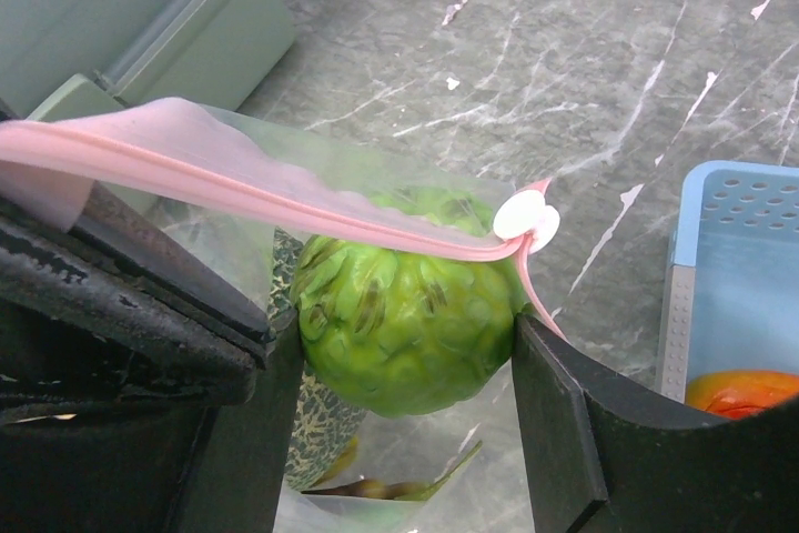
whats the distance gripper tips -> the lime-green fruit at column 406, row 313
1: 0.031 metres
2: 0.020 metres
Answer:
1
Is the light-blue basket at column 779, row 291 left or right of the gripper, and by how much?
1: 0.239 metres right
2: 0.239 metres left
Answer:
1
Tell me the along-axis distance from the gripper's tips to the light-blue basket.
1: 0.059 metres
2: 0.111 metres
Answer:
2
